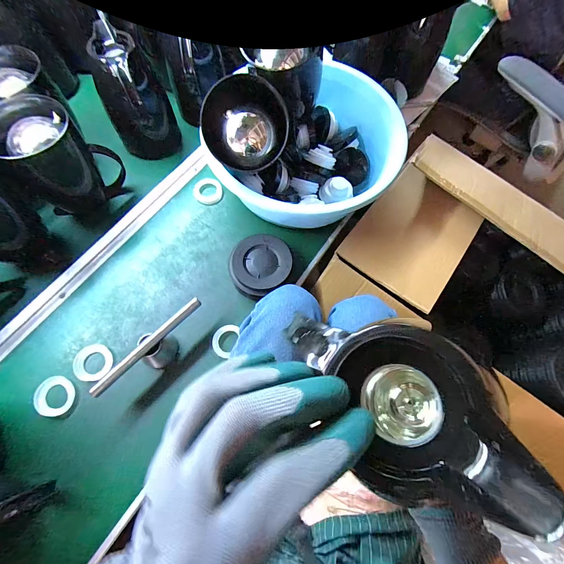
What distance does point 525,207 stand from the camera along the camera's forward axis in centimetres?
63.1

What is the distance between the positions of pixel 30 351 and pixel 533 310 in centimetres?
95.1

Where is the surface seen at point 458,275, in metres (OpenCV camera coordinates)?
(0.395, -0.015, 0.658)

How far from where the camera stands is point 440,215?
60.9 cm

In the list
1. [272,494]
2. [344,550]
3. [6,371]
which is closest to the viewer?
[272,494]

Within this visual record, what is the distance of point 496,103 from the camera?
1.048 meters

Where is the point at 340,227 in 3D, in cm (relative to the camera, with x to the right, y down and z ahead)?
(12.6, -11.7, 62.8)

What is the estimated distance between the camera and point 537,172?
3.594 feet

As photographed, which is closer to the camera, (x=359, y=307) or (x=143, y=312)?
(x=359, y=307)

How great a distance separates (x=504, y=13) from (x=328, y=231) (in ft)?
2.998

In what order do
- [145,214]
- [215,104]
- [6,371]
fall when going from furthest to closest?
[145,214]
[6,371]
[215,104]

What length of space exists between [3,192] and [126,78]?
0.896 feet

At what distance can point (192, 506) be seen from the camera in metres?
0.116

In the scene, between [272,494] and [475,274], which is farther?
[475,274]

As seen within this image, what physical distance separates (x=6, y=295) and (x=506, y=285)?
991 millimetres

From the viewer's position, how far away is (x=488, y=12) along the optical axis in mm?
928

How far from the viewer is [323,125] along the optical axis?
0.639 m

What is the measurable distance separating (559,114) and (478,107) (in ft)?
0.896

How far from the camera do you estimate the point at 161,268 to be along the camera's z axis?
572 millimetres

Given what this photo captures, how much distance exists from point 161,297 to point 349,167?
472 mm

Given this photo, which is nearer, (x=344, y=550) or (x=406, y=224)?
(x=344, y=550)

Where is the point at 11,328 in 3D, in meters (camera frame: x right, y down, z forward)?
(-0.466, 0.080, 0.507)

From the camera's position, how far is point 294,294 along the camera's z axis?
0.434 metres
